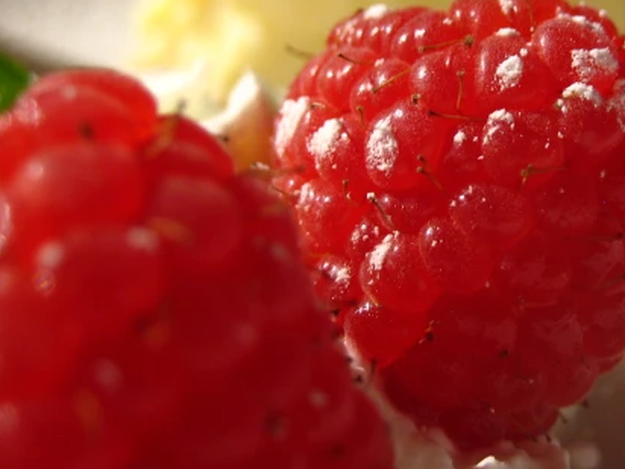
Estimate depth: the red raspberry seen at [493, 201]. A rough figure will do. About 3 inches.
